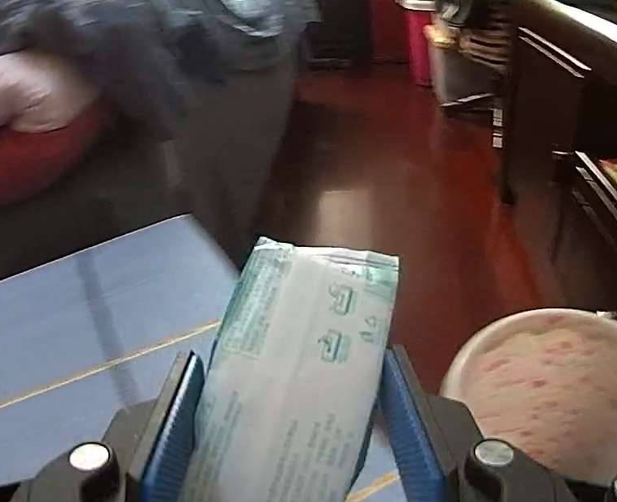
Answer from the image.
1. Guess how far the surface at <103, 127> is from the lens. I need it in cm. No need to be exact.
The depth is 50 cm.
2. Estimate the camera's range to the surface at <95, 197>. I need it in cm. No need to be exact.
It's 50 cm away.
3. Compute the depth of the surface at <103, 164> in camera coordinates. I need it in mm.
About 513 mm from the camera.
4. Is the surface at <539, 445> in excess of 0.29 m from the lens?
Yes
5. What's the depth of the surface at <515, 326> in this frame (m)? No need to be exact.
Its depth is about 0.42 m.
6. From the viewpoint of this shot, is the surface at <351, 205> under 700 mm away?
No
